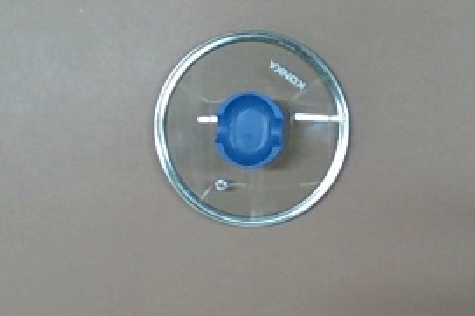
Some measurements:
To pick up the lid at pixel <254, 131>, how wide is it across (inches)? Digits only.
6.8
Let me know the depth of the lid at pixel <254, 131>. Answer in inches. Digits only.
21.5
